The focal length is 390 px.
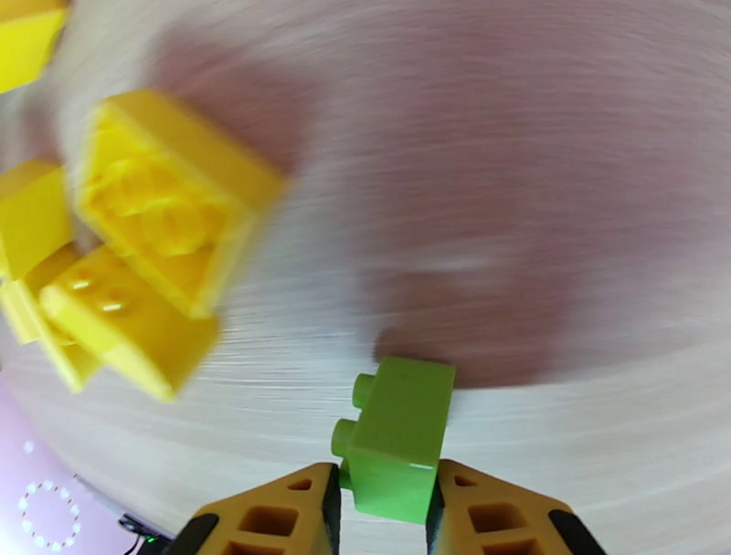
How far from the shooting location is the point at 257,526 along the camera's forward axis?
66 mm

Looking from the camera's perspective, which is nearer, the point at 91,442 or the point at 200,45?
the point at 200,45

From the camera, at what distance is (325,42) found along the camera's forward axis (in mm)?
65

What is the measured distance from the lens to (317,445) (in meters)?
0.132

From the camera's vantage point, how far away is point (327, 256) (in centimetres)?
9.0

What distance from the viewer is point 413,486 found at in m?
0.075

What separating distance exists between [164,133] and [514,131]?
70 millimetres

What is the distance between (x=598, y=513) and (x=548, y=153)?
15.1cm

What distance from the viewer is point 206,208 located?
0.067 meters

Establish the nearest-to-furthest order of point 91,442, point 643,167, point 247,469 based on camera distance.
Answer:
point 643,167, point 247,469, point 91,442

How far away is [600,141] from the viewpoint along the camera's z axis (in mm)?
61

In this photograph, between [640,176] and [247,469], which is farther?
[247,469]

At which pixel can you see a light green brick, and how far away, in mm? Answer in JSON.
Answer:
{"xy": [397, 446], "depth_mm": 74}

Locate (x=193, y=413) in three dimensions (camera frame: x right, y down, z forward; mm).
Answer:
(-81, 55, 148)

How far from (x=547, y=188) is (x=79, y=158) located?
142 millimetres

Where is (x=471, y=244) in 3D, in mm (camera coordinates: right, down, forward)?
(20, -9, 80)

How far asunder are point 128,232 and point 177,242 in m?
0.017

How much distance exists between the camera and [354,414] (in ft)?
0.385
